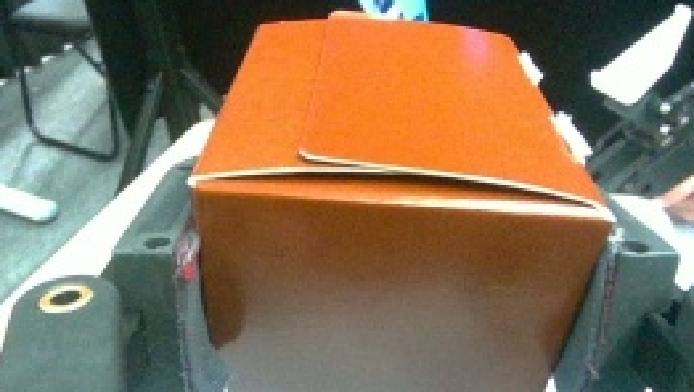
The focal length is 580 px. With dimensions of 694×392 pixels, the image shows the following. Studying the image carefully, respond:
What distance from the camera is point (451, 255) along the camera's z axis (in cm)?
7.9

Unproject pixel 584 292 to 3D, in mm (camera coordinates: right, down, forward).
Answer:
(33, 13, 82)

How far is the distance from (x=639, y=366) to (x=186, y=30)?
1.633 meters

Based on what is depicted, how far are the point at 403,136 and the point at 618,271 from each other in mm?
34

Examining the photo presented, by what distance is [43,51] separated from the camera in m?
2.403

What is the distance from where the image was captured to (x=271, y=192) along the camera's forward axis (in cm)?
7.4

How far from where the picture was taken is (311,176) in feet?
0.255

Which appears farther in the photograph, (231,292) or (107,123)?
(107,123)

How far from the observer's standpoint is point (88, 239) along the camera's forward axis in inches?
22.04

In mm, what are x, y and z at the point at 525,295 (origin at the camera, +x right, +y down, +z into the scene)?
(25, 14, 82)

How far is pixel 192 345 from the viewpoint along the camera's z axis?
7.8 cm

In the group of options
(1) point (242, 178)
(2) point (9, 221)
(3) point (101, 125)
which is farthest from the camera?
(3) point (101, 125)

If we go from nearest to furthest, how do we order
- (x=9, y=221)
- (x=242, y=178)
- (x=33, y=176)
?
(x=242, y=178), (x=9, y=221), (x=33, y=176)

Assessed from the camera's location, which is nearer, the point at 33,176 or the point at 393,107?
the point at 393,107

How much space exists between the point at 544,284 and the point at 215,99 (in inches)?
63.86

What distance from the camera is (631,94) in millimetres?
428

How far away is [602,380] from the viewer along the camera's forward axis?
83 millimetres

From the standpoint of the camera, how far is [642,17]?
113.1 cm

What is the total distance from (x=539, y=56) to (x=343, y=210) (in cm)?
127.8

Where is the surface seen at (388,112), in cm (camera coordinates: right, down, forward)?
(0.6, -1.3, 9.1)

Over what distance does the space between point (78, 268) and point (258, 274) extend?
509mm

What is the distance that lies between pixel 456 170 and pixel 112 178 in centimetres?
178.6
